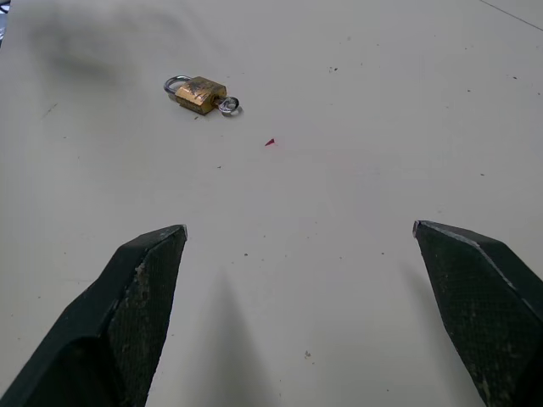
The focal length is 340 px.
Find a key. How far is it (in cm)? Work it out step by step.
Position in the image: (228, 104)
Edges: (222, 114), (237, 99)
Span in pixels = sqrt((237 - 222)^2 + (114 - 99)^2) = 21 px
Real span ≈ 1.3 cm
Depth = focal length * real span / span in pixels = 340 * 1.3 / 21 = 21.0 cm
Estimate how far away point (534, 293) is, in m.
0.061
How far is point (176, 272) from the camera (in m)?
0.093
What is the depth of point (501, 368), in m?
0.065
